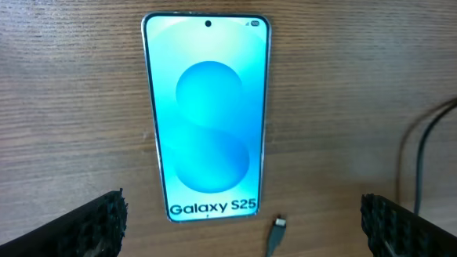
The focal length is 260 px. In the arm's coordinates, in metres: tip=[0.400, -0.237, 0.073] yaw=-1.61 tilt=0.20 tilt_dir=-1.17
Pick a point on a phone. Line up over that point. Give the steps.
Phone: pixel (207, 48)
Where the gripper would land: (226, 126)
Offset right in the picture ≈ -0.009 m
Offset up in the picture ≈ 0.050 m
Picture right, in the arm's axes = (cos(yaw), sin(yaw)) = (cos(-1.61), sin(-1.61)) = (-0.039, -0.999)
Picture up, in the arm's axes = (-sin(yaw), cos(yaw)) = (0.999, -0.039)
Move = offset right * picture right + offset up * picture up = -0.009 * (-0.039, -0.999) + 0.050 * (0.999, -0.039) = (0.050, 0.007) m
Target = tip + move = (0.400, -0.237) + (0.050, 0.007) = (0.450, -0.230) m
Distance to move = sqrt(0.050^2 + 0.007^2) = 0.050 m
Lined up before the move (within 0.02 m)? 0.050 >= 0.02, so no
